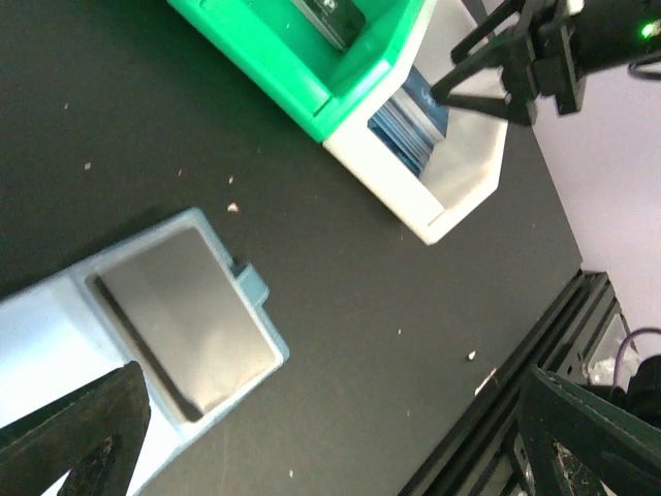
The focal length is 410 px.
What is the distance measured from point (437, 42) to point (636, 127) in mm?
376

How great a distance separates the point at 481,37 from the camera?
0.330 metres

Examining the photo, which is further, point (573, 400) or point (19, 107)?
point (19, 107)

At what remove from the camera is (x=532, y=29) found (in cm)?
24.8

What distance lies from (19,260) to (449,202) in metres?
0.277

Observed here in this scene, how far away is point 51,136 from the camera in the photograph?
19.7 centimetres

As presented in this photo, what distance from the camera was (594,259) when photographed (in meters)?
0.645

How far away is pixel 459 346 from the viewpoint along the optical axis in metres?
0.360

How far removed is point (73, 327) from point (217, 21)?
18.0 centimetres

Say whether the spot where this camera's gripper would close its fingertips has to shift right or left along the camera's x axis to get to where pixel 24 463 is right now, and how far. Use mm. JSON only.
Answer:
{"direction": "left", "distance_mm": 46}

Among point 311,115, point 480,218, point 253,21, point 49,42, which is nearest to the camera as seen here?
point 49,42

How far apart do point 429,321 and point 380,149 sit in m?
0.151

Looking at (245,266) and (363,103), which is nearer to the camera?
(245,266)

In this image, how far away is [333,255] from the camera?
0.958ft

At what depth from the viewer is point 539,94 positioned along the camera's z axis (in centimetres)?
26.8

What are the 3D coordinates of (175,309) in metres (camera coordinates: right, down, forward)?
(-0.077, 0.029, 0.200)

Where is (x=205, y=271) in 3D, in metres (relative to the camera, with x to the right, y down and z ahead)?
(-0.066, 0.010, 0.211)

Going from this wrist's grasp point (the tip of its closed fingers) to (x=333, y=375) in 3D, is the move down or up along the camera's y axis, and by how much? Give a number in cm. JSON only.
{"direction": "down", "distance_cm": 4.9}

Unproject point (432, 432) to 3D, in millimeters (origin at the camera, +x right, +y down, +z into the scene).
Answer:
(79, 142, 315)

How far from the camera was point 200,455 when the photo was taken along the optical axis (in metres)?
0.207

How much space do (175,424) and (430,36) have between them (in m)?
0.367

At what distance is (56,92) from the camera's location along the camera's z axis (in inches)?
7.98

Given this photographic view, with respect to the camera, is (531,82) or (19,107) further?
(531,82)

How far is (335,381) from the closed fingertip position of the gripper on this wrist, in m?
0.181

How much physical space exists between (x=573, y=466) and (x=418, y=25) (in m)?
0.284

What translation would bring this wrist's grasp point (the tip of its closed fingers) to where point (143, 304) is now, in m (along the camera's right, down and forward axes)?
(-0.091, -0.008, 0.097)

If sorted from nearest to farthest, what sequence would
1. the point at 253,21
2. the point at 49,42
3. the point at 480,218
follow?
the point at 49,42, the point at 253,21, the point at 480,218
